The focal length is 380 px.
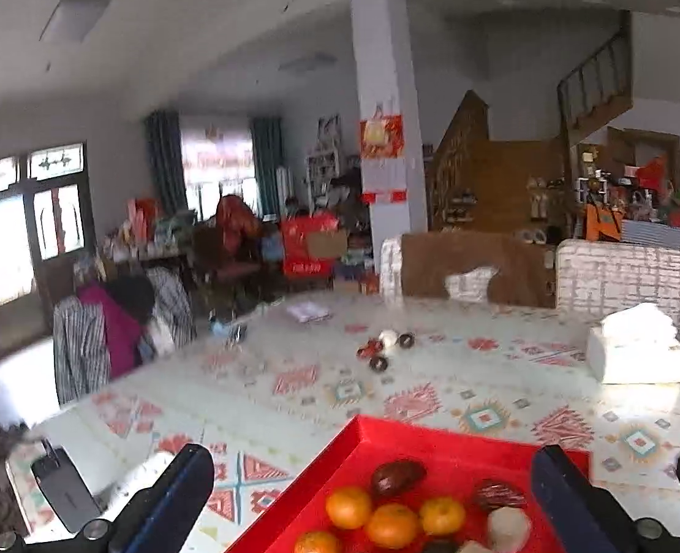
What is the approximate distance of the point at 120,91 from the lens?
154.56 inches

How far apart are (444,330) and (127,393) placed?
1.880ft

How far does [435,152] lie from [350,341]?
11.127ft

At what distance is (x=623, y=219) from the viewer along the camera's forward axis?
7.519 feet

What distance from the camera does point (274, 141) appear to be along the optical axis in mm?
6885

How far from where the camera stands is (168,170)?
5237mm

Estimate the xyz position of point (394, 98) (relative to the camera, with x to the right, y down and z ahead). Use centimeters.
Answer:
(37.5, -134.4, 257.6)

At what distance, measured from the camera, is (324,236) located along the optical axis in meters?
2.974

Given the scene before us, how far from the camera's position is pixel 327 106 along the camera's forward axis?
6176 millimetres

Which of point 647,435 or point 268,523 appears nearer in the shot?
point 268,523

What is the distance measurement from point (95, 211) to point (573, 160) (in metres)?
5.540

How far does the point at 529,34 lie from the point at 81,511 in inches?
222.88

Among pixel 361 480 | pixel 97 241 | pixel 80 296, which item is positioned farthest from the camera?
pixel 97 241

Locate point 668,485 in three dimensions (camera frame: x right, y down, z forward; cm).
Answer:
(30.2, 17.9, 20.5)

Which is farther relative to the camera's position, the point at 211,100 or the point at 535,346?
the point at 211,100

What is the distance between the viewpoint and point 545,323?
631 millimetres

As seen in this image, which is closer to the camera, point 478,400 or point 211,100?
point 478,400

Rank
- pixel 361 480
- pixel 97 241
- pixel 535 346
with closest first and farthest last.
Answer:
pixel 361 480 → pixel 535 346 → pixel 97 241

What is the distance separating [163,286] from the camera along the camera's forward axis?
111.8cm

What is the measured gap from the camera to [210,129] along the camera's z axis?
5.788 metres

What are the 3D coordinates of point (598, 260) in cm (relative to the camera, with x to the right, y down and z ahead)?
(67.4, -6.7, 82.7)

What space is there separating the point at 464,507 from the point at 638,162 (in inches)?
195.72

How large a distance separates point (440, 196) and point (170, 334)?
3.169 meters
